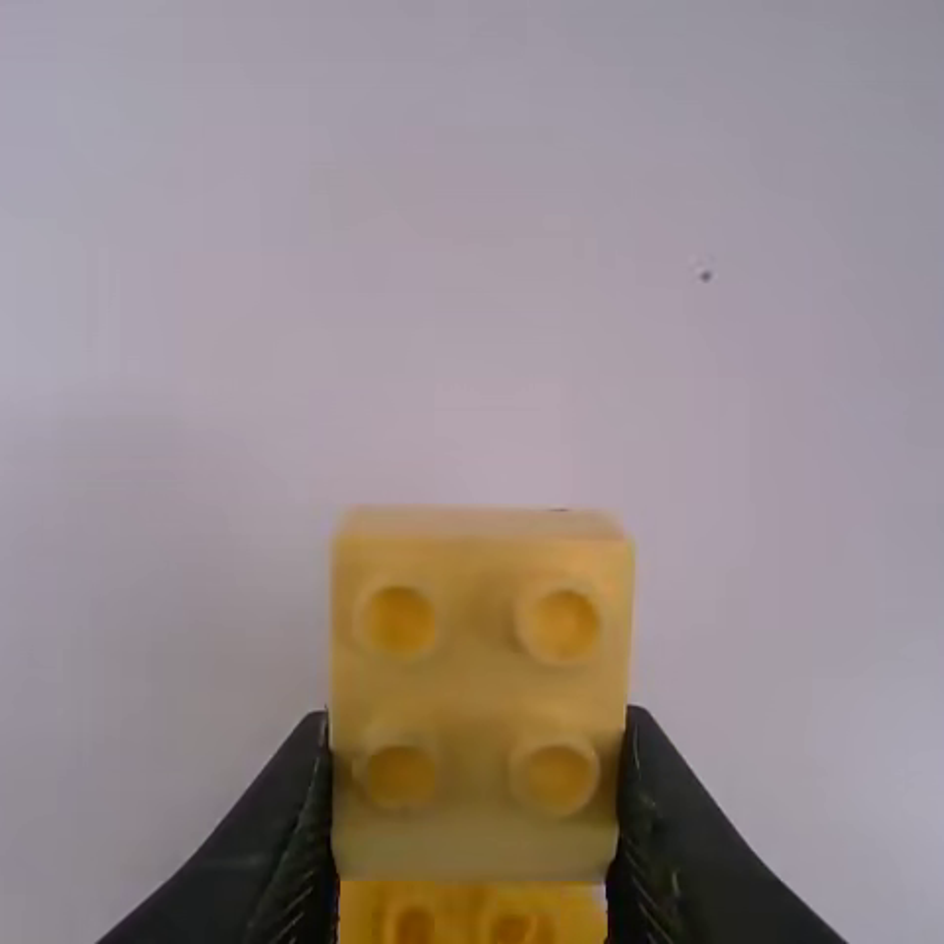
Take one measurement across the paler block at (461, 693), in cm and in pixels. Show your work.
True span: about 3.1 cm
Opposite edges: (330, 691), (627, 697)
Apparent span = sqrt((627 - 330)^2 + (697 - 691)^2) = 297 px
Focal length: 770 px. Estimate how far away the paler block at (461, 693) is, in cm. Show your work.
Depth = focal length * true span / apparent span = 770 * 3.1 / 297 = 8.0 cm
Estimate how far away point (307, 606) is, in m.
0.156
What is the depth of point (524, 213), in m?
0.174
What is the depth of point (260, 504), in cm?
15.8
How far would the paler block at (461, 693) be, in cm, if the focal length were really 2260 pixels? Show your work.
Depth = focal length * true span / apparent span = 2260 * 3.1 / 297 = 23.6 cm
